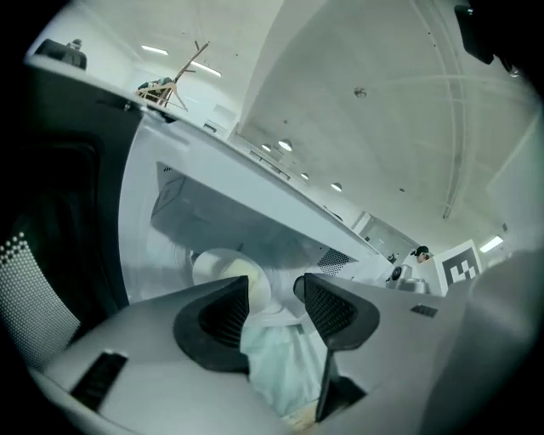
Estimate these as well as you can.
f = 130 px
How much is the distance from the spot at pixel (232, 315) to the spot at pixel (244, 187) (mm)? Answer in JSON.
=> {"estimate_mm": 86}
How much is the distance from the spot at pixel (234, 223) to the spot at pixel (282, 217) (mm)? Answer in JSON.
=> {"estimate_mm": 317}
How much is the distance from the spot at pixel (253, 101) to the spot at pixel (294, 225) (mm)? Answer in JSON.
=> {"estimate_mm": 3311}
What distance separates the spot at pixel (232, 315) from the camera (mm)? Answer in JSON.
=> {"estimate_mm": 67}
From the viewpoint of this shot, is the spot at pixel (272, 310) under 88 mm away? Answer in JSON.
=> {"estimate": false}
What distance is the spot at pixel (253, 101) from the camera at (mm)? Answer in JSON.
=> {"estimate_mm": 2240}
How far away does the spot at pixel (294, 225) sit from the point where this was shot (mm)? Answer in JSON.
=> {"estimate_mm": 114}
